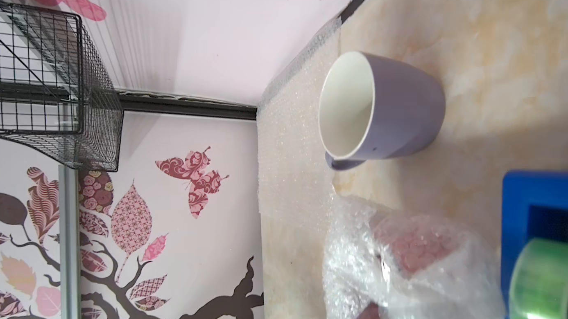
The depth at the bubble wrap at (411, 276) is 0.164 m.
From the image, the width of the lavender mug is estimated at 0.114 m.
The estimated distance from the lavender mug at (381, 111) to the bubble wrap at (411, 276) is 0.113 m.
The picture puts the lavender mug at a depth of 0.208 m.
